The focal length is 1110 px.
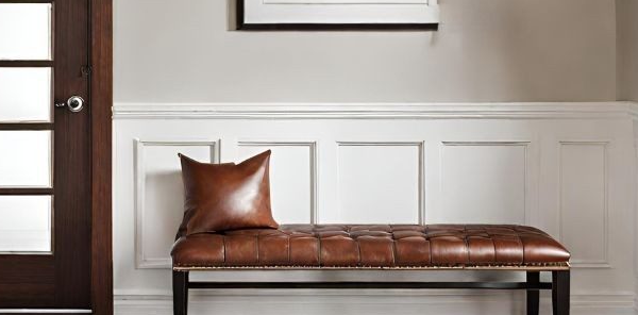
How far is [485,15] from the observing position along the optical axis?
4.64 m

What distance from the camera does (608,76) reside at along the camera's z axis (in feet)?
15.4

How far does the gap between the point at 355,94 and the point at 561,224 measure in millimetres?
1022

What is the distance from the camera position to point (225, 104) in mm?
4583

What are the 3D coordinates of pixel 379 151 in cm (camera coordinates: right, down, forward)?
(25, -2, 467)

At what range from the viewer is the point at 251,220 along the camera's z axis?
430 centimetres

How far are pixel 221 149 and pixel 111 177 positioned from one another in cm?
48

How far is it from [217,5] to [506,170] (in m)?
1.39

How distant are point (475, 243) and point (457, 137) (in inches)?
26.0

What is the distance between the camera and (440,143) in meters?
4.68

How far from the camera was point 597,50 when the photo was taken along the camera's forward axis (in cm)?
469

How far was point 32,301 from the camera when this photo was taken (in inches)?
189

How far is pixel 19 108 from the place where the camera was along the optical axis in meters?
4.74

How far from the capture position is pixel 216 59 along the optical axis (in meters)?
4.60

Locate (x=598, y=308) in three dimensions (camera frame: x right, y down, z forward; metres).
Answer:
(1.16, 0.63, 4.71)

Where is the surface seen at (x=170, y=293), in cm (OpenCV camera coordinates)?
(-62, 57, 462)

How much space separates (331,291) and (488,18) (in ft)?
4.26

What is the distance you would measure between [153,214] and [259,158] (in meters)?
0.54
